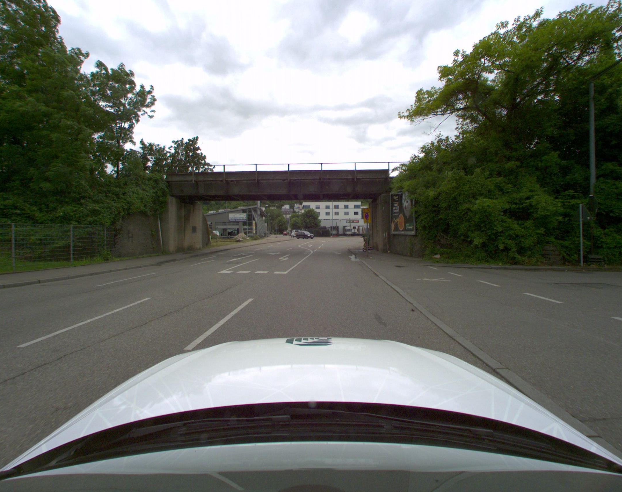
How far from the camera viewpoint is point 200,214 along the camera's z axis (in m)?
26.5

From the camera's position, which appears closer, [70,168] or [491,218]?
[491,218]

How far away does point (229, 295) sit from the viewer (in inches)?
280

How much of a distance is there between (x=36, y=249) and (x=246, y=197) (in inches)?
580

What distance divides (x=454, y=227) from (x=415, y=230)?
2.04 meters

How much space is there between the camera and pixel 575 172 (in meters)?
13.6

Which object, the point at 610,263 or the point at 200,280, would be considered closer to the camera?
the point at 200,280

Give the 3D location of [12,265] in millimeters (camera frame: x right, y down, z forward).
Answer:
(-13844, 904, 12774)

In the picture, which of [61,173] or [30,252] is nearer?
[30,252]

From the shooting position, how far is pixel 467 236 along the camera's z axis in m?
13.8

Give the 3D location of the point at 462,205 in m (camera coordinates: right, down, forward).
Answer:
(7.04, -1.88, 13.20)

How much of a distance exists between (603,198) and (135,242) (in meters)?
25.0

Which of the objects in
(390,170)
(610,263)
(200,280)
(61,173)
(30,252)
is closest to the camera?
(200,280)

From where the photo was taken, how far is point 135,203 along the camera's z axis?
17.7m

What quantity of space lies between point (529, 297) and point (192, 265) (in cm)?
1416

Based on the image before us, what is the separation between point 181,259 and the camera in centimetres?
1913

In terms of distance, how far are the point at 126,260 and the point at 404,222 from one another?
1726cm

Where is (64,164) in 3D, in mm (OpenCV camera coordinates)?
(-13892, -4526, 15306)

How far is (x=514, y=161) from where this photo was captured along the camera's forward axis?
47.2 feet

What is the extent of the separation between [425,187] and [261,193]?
464 inches

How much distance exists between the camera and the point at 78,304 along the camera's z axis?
6.40 metres

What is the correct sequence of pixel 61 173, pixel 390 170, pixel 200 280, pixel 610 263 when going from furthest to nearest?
pixel 390 170
pixel 61 173
pixel 610 263
pixel 200 280

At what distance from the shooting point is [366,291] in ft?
24.4
